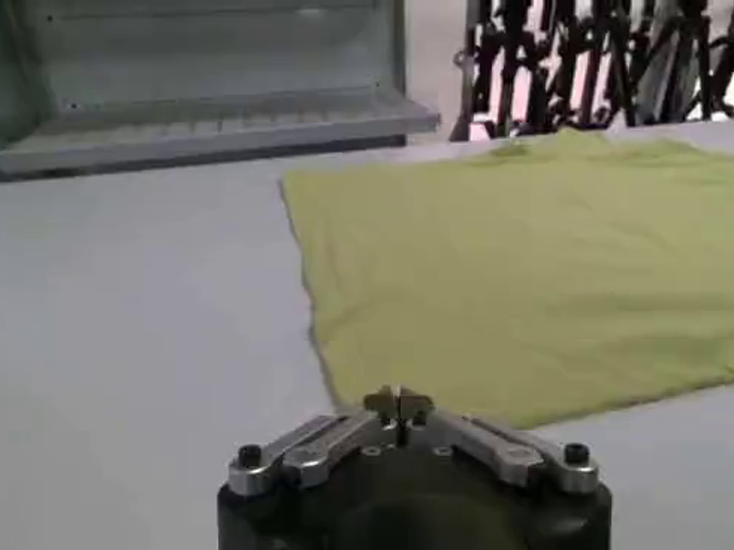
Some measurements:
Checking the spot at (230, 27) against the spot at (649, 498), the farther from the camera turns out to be the spot at (230, 27).
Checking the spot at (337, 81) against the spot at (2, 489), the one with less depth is the spot at (2, 489).
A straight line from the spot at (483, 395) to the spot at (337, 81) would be 1277 millimeters long.
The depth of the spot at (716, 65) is 1418 millimeters.
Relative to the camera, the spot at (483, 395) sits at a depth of 251 millimeters.
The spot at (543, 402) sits 246 millimeters from the camera.
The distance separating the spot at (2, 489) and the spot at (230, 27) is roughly 1280 millimeters.
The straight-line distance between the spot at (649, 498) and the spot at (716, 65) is 1666 millimeters.
